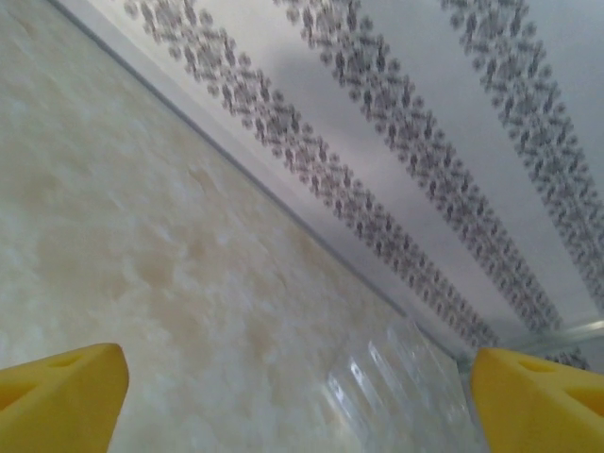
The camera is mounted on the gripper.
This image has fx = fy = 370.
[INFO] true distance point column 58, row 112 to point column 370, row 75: 33.4 cm.
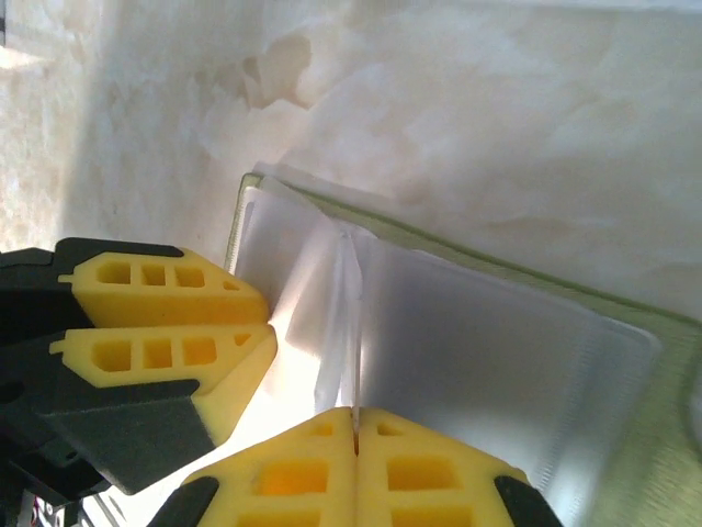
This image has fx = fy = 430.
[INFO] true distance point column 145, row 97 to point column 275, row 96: 10.8 cm.
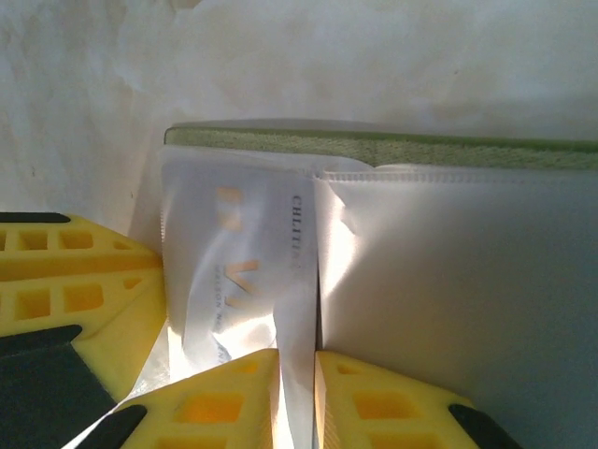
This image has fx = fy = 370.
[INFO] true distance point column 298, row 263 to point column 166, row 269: 5.4 cm.
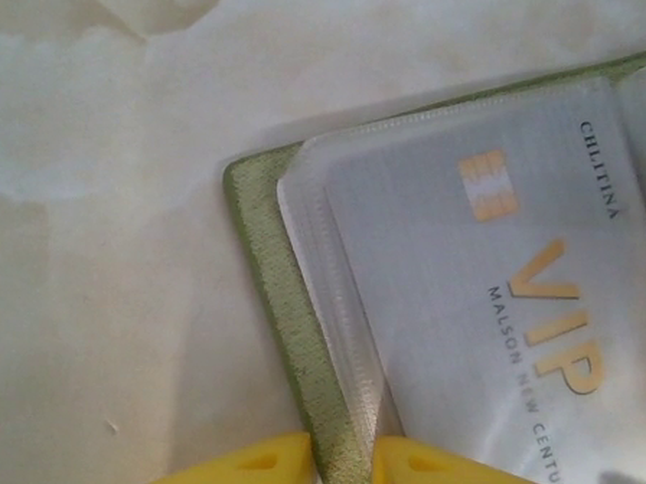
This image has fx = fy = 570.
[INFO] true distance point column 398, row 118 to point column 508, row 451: 6.1 cm.
